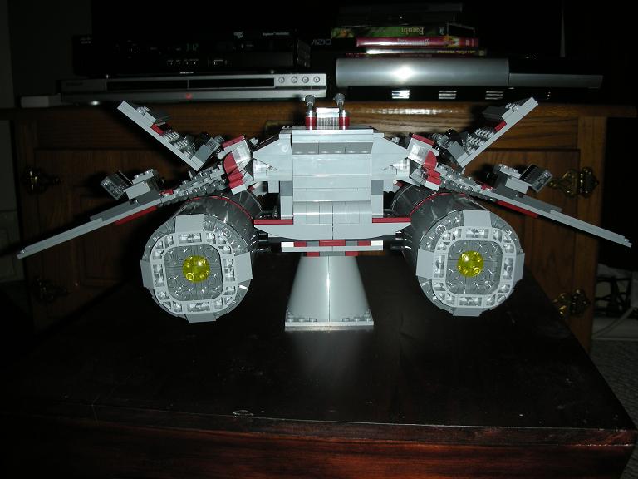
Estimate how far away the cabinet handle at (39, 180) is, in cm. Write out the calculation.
Edge pixels: (22, 179), (61, 179)
Actual size ≈ 5.9 cm
Apparent size = 61 - 22 = 39 px
Focal length ≈ 640 px
Depth = focal length × actual size / apparent size = 640 × 5.9 / 39 = 96.8 cm
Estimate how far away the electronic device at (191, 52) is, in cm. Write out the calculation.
Edge pixels: (73, 57), (310, 52)
Actual size ≈ 44.4 cm
Apparent size = √((310 - 73)² + (57 - 52)²) = 237 px
Depth = focal length × actual size / apparent size = 640 × 44.4 / 237 = 119.9 cm
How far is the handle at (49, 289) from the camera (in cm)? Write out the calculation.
Edge pixels: (31, 281), (65, 296)
Actual size ≈ 5.8 cm
Apparent size = √((65 - 31)² + (296 - 281)²) = 37 px
Depth = focal length × actual size / apparent size = 640 × 5.8 / 37 = 100.3 cm
